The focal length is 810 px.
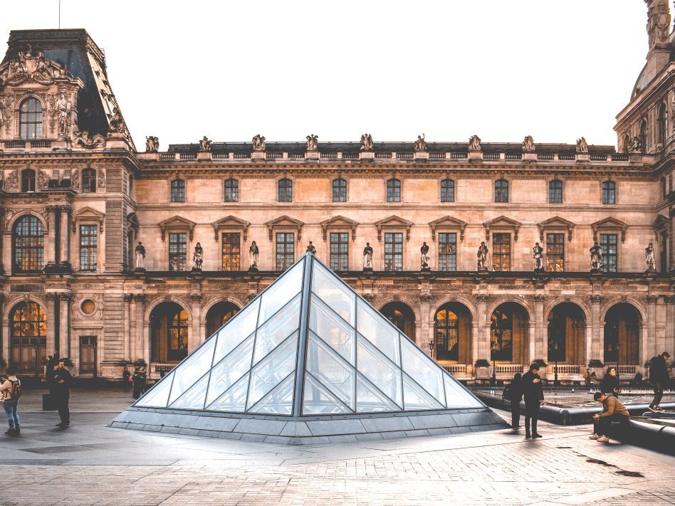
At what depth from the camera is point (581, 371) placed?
43.4 metres

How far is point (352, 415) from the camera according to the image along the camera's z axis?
1742cm

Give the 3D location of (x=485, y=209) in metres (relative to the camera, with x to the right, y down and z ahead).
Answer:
(8.63, -2.52, 46.74)

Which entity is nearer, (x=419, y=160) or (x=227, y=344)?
(x=227, y=344)

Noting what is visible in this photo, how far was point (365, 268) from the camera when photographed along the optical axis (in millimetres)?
43368

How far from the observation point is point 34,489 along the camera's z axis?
11414mm

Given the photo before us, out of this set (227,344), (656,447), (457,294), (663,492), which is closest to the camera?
(663,492)

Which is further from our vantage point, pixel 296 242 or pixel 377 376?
pixel 296 242

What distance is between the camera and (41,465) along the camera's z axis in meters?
13.5

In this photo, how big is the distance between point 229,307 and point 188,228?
5.16 metres

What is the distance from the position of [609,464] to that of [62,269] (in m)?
34.9

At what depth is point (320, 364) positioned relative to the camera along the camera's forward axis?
18.0 metres

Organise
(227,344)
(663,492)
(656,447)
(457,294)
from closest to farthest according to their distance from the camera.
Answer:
1. (663,492)
2. (656,447)
3. (227,344)
4. (457,294)

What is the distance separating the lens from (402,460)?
14158mm

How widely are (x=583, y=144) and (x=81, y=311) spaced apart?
30050mm

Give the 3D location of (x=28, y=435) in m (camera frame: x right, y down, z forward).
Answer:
(-6.85, 4.06, 17.90)

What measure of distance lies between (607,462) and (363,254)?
104 ft

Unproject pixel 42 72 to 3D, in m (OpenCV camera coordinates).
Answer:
(-16.33, -9.97, 44.62)

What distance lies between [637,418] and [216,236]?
106ft

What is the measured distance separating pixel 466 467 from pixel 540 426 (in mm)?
7602

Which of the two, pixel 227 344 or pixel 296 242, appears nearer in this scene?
pixel 227 344

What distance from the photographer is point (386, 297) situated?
1722 inches

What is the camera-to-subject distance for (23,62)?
4475 cm
